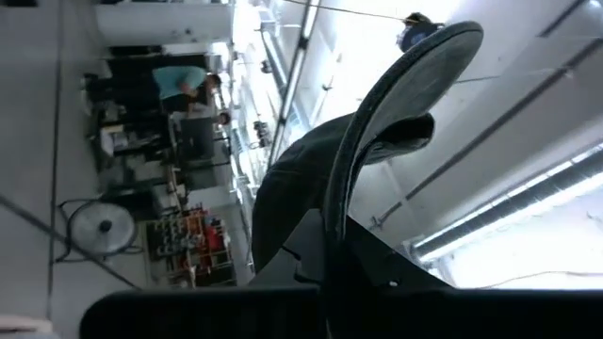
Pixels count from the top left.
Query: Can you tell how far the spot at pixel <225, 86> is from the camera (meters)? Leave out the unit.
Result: 4.900
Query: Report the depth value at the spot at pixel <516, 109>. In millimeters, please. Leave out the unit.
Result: 1778
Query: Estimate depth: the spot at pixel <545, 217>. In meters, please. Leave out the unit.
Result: 1.706
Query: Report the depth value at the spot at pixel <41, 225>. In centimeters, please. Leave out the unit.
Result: 234.3
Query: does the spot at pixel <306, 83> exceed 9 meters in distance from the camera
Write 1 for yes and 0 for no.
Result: 0
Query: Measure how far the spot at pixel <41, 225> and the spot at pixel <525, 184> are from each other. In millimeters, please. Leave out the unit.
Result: 3343
